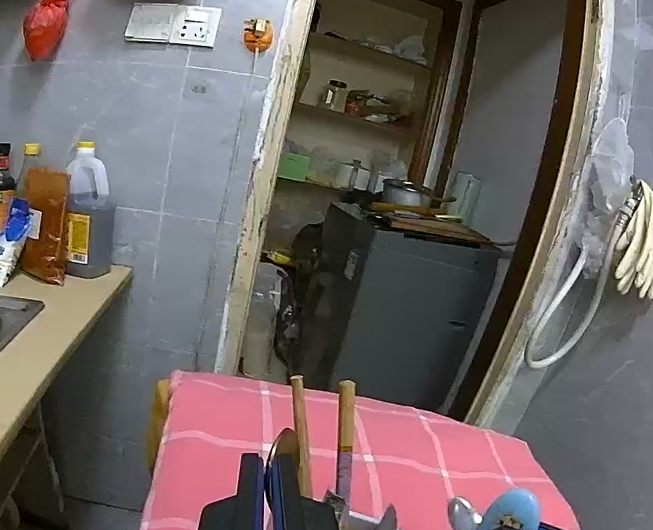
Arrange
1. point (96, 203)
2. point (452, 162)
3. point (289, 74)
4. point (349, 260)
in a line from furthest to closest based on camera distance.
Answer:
point (452, 162) > point (349, 260) > point (289, 74) > point (96, 203)

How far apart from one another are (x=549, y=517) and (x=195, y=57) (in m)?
0.92

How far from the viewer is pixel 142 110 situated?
2.361ft

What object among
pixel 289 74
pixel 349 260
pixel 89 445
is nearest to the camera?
pixel 289 74

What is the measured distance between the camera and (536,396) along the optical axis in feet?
3.39

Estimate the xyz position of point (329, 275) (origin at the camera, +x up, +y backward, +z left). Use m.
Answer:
(-0.040, -1.564, -0.011)

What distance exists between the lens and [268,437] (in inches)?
15.42

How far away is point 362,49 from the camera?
1955mm

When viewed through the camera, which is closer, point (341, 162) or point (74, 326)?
point (74, 326)

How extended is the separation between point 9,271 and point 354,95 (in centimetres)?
184.4

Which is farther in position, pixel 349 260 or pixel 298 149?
pixel 298 149

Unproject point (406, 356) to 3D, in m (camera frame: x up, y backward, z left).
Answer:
(-0.302, -1.396, -0.275)

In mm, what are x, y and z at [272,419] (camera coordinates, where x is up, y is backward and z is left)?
(-162, -421, 55)

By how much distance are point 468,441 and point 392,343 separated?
0.87 meters

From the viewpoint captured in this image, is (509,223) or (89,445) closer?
(89,445)

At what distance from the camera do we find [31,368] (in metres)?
0.41

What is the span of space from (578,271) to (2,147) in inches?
48.71

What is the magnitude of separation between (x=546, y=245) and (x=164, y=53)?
951 mm

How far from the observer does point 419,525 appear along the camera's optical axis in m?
0.34

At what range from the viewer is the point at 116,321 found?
2.693 feet

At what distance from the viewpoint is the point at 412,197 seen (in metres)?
1.57

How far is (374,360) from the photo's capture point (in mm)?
1375

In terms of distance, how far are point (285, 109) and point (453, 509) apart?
73.0 cm
